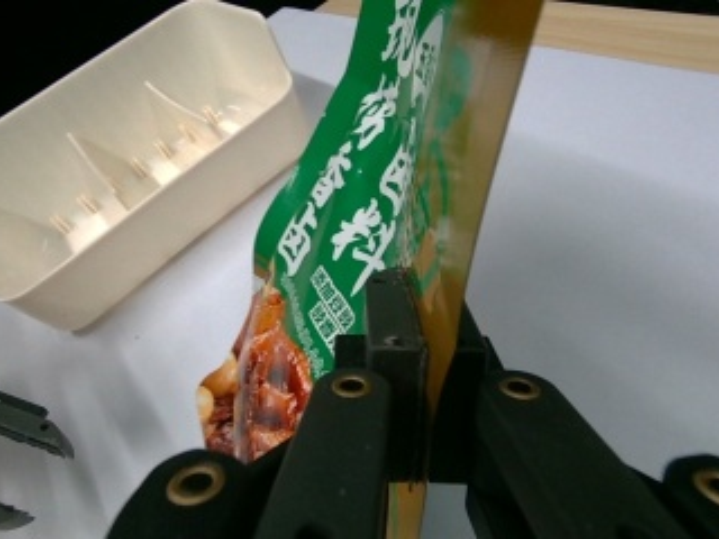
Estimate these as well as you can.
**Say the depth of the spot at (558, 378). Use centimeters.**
19.6

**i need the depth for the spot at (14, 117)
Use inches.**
13.5

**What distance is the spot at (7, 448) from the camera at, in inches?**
11.0

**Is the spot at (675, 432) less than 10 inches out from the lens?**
yes

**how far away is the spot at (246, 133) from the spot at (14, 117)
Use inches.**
7.1

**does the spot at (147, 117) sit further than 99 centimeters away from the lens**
no

